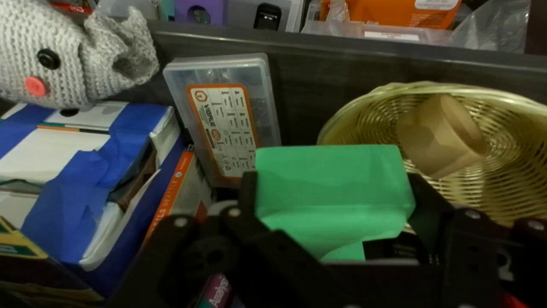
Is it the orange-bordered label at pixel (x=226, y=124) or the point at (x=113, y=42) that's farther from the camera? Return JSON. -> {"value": "orange-bordered label at pixel (x=226, y=124)"}
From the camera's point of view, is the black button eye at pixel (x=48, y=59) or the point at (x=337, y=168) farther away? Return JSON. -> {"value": "black button eye at pixel (x=48, y=59)"}
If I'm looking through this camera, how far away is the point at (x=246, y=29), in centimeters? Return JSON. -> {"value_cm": 29.7}
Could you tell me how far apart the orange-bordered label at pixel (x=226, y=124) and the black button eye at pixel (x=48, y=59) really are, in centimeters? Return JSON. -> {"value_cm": 15.9}
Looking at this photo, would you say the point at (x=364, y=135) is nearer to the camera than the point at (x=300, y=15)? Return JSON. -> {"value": true}
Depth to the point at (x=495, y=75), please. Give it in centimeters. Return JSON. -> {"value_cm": 26.1}
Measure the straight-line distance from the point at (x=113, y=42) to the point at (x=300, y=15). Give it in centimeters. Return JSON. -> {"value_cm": 27.6}
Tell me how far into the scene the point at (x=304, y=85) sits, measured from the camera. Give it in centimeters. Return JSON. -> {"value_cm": 30.3}
